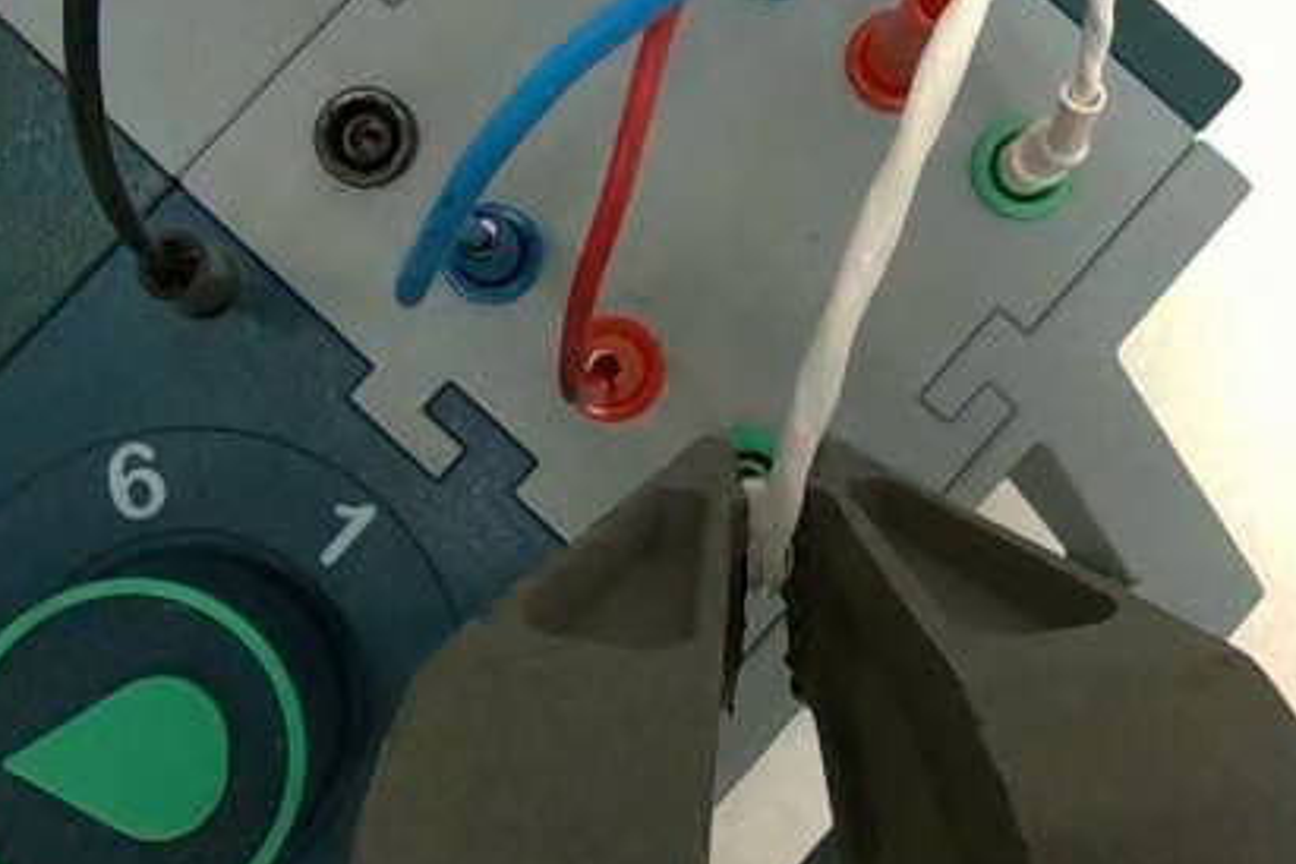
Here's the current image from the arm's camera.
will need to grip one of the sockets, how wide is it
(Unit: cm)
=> 1.4 cm
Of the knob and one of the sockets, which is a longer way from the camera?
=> the sockets
